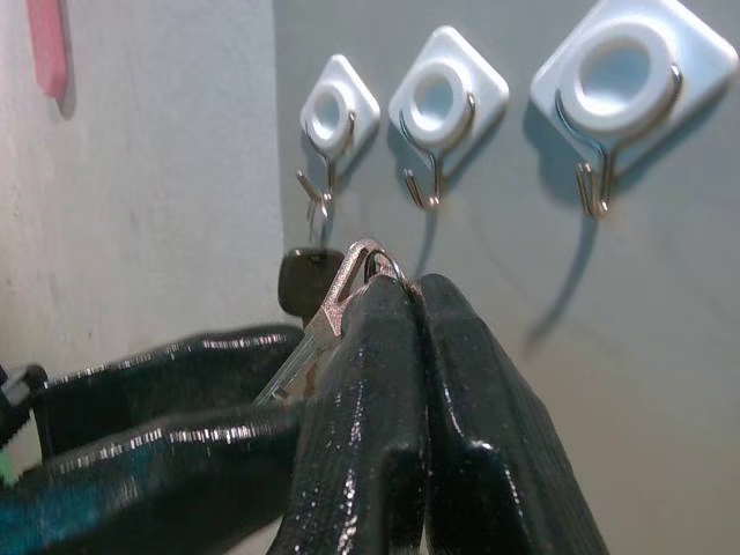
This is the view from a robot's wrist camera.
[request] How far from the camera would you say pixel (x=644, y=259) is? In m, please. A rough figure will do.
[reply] Around 0.13m.
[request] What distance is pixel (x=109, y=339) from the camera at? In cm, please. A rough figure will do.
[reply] Around 57cm.
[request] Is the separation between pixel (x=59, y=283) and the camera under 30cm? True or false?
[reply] False.
